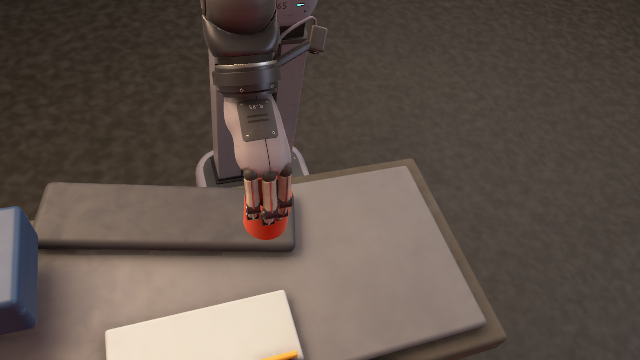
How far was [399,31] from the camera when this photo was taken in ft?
9.313

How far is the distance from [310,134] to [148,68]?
85.1 cm

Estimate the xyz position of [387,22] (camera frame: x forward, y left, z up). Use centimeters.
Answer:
(287.6, -39.2, 91.5)

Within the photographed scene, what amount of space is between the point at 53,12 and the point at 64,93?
1.995 feet

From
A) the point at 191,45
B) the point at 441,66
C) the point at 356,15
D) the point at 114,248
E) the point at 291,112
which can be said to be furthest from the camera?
the point at 356,15

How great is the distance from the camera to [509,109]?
255.8 cm

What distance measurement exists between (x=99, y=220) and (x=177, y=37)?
1.912m

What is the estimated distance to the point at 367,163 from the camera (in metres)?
2.200

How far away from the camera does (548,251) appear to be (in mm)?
2047

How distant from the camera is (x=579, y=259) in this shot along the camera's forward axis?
2.044 meters

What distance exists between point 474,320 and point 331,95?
172.7 cm

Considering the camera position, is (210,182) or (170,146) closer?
(210,182)

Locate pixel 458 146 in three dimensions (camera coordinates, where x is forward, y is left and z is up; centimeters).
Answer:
(234.3, -65.6, 15.9)

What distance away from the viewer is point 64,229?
0.817 meters

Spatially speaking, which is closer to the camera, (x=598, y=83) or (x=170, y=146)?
(x=170, y=146)

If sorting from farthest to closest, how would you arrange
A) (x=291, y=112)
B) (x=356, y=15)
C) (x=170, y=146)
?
(x=356, y=15) → (x=170, y=146) → (x=291, y=112)

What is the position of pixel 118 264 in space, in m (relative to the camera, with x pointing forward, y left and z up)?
(0.823, 0.335, -0.140)

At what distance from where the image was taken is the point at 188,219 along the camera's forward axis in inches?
33.91

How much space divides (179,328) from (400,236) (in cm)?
42.5

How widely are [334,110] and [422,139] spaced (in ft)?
1.442

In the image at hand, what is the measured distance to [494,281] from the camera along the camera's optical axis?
6.312 ft

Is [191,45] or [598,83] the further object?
[598,83]

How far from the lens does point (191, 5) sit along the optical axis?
271.5 centimetres
